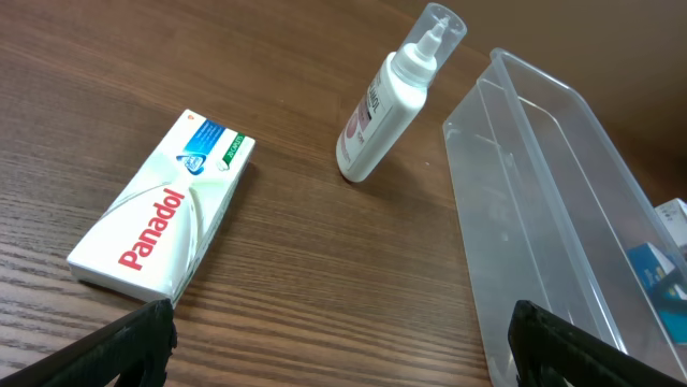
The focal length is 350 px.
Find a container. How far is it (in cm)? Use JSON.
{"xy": [556, 214], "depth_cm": 23.0}
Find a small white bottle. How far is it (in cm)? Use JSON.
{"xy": [394, 98], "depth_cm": 23.2}
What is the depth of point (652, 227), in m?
0.29
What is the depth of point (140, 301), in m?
0.18
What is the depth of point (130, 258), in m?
0.17
